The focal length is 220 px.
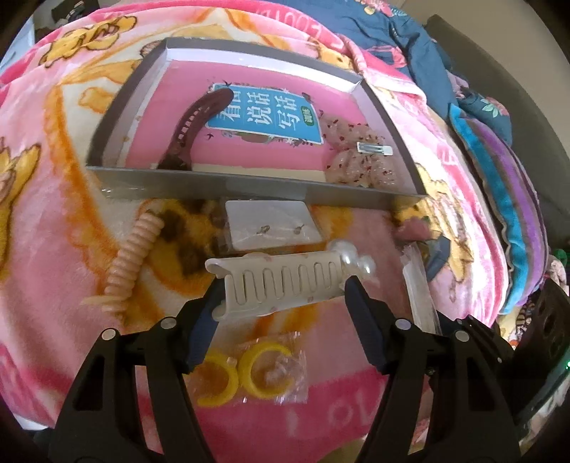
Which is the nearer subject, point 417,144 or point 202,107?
point 202,107

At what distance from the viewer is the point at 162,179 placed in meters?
0.118

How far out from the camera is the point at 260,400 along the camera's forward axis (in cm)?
10.8

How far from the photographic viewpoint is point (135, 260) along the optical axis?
10.8cm

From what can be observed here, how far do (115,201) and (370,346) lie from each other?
179 millimetres

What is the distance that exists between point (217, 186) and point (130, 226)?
68 millimetres

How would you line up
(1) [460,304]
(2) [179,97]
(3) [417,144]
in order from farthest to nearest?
(3) [417,144] → (1) [460,304] → (2) [179,97]

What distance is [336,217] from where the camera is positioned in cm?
18.6

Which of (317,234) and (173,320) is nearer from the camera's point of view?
(173,320)

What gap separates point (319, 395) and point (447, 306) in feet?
0.612

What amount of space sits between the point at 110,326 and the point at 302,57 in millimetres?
365

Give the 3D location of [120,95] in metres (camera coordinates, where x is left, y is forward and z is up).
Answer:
(0.141, 0.122, 0.113)

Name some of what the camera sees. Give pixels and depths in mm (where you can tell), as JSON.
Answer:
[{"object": "dark brown hair clip", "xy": [192, 125], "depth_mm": 140}, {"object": "silver hair pin", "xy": [374, 149], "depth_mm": 203}, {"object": "speckled scrunchie", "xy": [360, 160], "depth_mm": 197}, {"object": "white hair comb clip", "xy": [281, 285], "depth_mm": 98}, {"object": "peach spiral hair tie", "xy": [132, 260]}, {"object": "earring card", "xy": [271, 228], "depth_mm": 143}]

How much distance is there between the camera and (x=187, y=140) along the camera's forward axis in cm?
13.2

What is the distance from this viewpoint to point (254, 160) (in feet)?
0.593

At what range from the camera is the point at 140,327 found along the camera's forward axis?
10.1cm

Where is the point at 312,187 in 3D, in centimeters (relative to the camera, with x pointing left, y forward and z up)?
(-2.0, 15.4, 2.8)

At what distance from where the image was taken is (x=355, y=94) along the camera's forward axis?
0.972 ft
